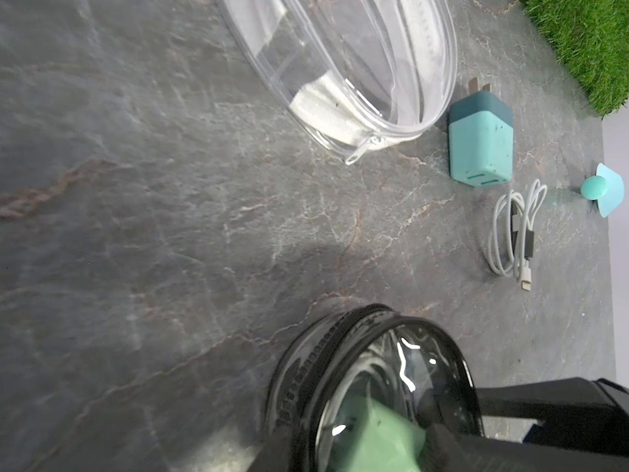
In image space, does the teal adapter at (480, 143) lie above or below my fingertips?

above

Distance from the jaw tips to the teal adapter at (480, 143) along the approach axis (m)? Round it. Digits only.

0.13

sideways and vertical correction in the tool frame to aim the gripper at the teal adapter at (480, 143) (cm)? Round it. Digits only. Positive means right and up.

7, 7

